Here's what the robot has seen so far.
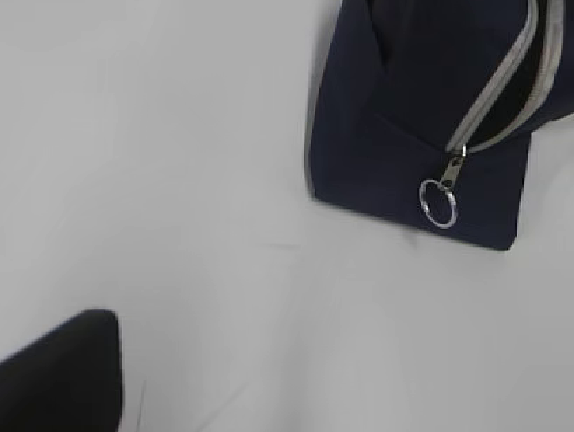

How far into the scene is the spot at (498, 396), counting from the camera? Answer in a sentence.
The camera is 0.374 metres from the spot at (498, 396).

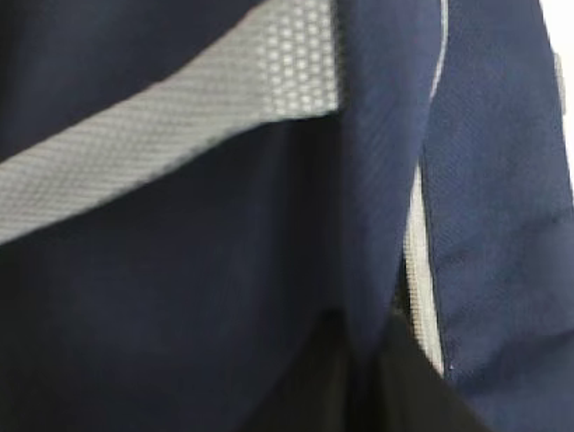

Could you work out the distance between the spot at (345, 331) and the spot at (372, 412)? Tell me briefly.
Best guess: 0.014 metres.

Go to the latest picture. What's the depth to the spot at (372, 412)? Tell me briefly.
0.098 metres.

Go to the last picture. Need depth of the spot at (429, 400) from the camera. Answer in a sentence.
It's about 0.086 metres away.

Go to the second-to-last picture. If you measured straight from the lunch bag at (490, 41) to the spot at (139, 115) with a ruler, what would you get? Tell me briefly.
0.250 metres or so.

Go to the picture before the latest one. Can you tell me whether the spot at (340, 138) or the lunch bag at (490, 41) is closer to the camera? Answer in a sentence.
It's the lunch bag at (490, 41).

